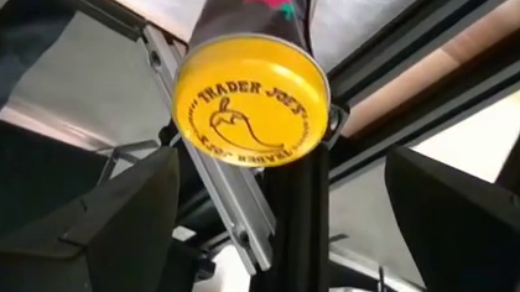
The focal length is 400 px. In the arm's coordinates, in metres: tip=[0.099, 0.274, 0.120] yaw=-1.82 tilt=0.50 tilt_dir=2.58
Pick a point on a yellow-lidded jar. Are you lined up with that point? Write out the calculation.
Yellow-lidded jar: at (250, 56)
Going straight down, the gripper lands at: (294, 110)
Error right in the image ≈ -0.013 m
Error up in the image ≈ 0.016 m
Image right, in the arm's axes = (cos(yaw), sin(yaw)) = (cos(-1.82), sin(-1.82)) = (-0.247, -0.969)
Image up, in the arm's axes = (-sin(yaw), cos(yaw)) = (0.969, -0.247)
Move = error right × image right + error up × image up = -0.013 × (-0.247, -0.969) + 0.016 × (0.969, -0.247) = (0.019, 0.009) m
New position = tip + move = (0.099, 0.274) + (0.019, 0.009) = (0.118, 0.283) m
Distance to move = √(0.019² + 0.009²) = 0.021 m
Lined up (within 0.02 m)? 0.021 ≥ 0.02, so no
